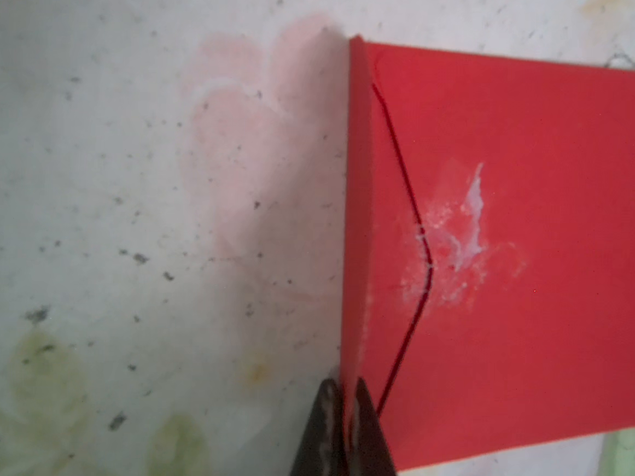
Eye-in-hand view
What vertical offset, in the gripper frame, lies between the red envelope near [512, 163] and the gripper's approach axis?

Around 4.8 cm up, I think.

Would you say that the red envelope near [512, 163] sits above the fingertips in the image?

Yes.

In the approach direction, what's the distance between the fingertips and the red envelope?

Approx. 3.4 cm.

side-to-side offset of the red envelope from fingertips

Probably 4.8 cm right.

